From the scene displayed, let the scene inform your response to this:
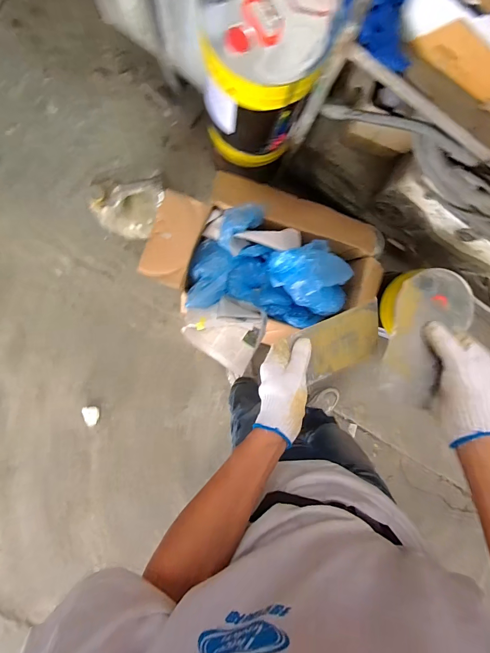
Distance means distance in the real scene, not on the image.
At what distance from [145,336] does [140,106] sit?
2.881 feet

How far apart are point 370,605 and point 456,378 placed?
0.24m

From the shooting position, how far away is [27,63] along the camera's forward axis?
1198 millimetres

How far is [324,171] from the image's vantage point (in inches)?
44.88

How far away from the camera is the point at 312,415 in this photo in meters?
1.24

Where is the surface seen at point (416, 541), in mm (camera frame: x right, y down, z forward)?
(258, 324, 496)

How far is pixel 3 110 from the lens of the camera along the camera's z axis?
1.20m

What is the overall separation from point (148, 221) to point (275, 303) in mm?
493

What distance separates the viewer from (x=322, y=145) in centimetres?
107.5

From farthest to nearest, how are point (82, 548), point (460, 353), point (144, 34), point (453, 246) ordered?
point (82, 548) → point (453, 246) → point (144, 34) → point (460, 353)

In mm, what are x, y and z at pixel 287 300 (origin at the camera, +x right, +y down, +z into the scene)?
(132, -80, 1028)

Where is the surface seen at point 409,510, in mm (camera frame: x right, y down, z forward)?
(731, 822, 1469)

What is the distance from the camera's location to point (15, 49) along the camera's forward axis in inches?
46.18

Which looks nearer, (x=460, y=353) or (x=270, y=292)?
(x=460, y=353)

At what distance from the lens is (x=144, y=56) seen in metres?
1.22

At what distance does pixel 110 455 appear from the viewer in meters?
1.35

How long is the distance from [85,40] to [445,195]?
1444 mm

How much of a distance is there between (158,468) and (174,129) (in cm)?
134.8

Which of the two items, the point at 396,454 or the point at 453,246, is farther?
the point at 396,454

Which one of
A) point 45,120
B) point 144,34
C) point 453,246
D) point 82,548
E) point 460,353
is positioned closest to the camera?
point 460,353

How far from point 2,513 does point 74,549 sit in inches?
12.47

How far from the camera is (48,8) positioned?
129.1 cm

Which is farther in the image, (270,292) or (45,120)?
(45,120)
